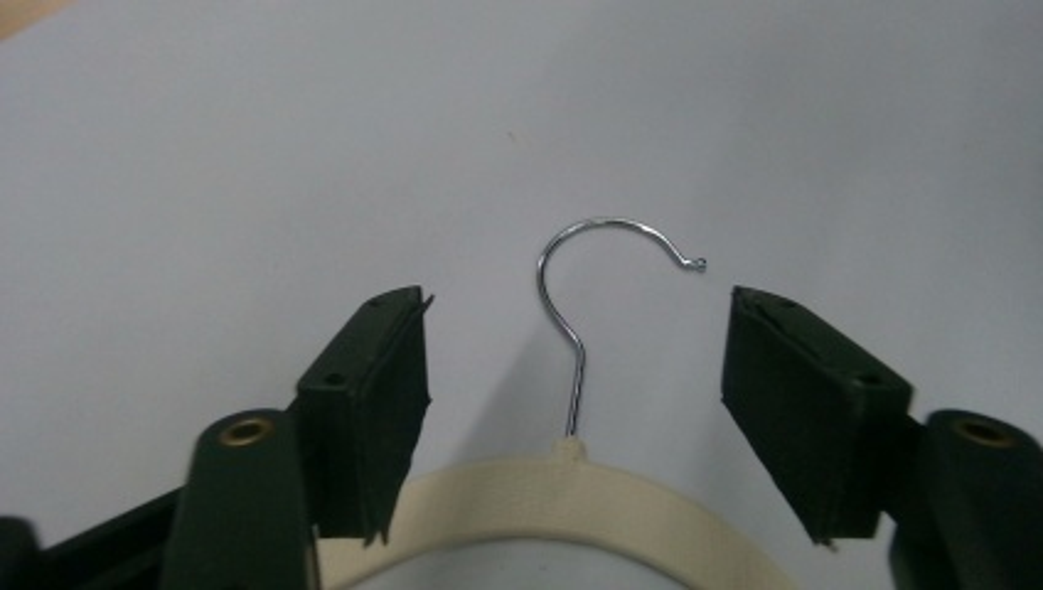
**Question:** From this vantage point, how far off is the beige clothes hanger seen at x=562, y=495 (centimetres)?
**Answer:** 13.2 cm

